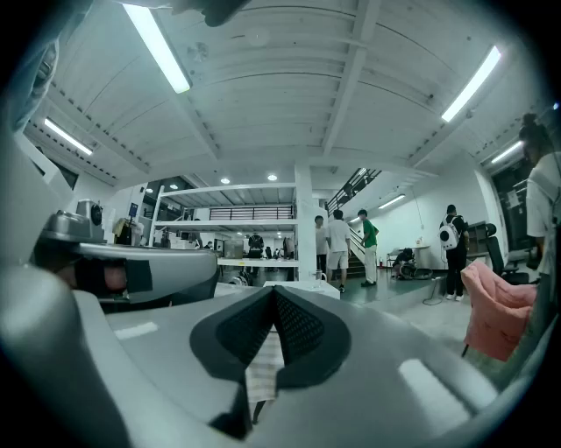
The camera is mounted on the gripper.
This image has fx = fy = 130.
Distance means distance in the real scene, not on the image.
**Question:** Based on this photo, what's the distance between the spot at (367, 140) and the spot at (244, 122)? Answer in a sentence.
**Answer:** They're about 1.98 m apart.

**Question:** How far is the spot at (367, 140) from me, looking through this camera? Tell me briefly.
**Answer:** 1.77 m from the camera.

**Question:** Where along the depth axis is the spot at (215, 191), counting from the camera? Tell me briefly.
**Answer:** Around 1.49 m.

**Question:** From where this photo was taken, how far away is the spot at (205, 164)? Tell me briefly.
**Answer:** 2.23 m.

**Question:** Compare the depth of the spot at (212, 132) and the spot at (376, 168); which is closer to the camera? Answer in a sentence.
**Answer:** The spot at (212, 132) sits closer.

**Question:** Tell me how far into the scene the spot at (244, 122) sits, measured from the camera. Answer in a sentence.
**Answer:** I'd say 1.60 m.

